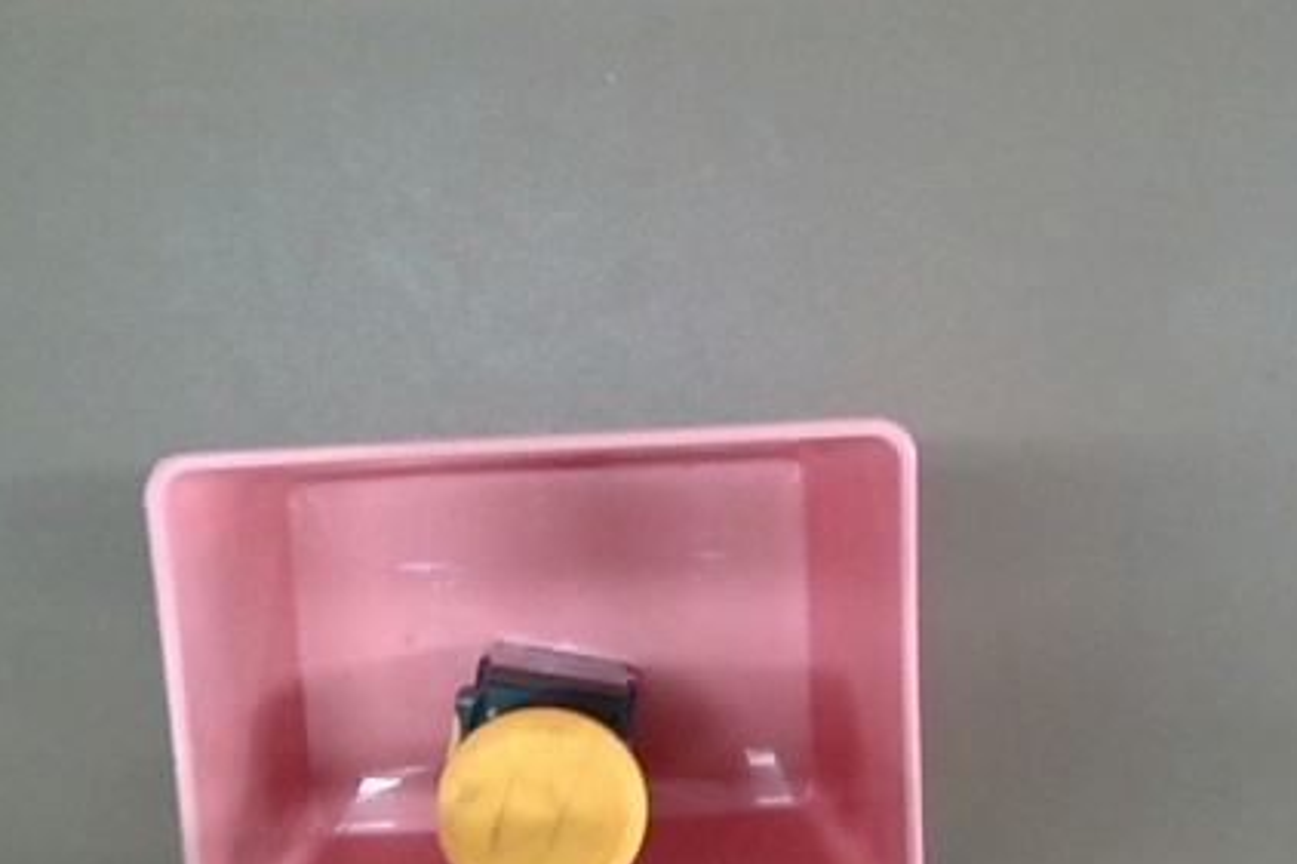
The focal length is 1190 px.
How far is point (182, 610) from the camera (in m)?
0.22
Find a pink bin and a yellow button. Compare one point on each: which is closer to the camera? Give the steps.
Pink bin: pixel (336, 585), depth ≈ 28.9 cm
Yellow button: pixel (542, 800), depth ≈ 21.7 cm
Compare the depths: 21.7 < 28.9
Closer to the camera: yellow button
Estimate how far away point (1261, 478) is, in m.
0.30
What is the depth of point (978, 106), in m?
0.28
